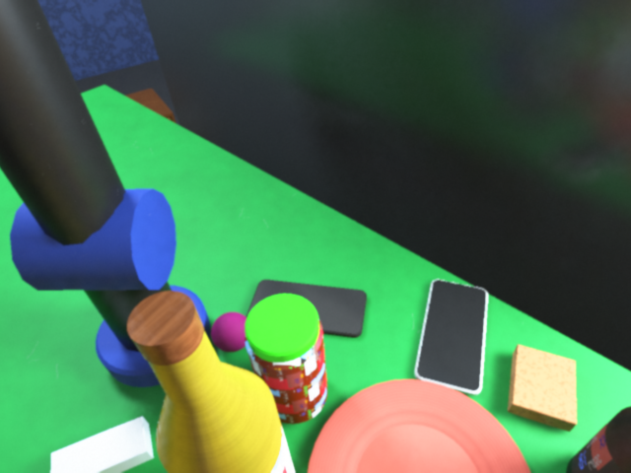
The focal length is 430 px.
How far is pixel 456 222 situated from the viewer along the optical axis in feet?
2.483

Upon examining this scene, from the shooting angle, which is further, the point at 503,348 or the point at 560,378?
the point at 503,348

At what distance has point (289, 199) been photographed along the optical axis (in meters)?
0.730

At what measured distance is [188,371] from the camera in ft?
0.682

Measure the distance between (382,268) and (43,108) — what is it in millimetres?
436

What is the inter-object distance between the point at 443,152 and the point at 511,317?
293 millimetres

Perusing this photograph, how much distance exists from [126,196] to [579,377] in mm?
514

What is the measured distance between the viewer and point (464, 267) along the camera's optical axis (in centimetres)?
80.6

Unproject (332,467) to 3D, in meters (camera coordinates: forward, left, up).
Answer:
(0.414, -0.017, -0.224)

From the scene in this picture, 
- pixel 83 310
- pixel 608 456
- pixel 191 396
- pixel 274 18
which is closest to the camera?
pixel 191 396

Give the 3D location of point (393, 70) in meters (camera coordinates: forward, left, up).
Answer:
(0.674, -0.125, 0.264)

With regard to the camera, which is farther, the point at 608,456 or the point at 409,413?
the point at 409,413

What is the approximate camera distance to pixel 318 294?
1.871 ft

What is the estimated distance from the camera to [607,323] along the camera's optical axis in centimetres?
65.3

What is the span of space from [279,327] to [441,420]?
207 millimetres

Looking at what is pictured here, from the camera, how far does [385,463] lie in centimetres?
41.9

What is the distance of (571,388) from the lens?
0.442m
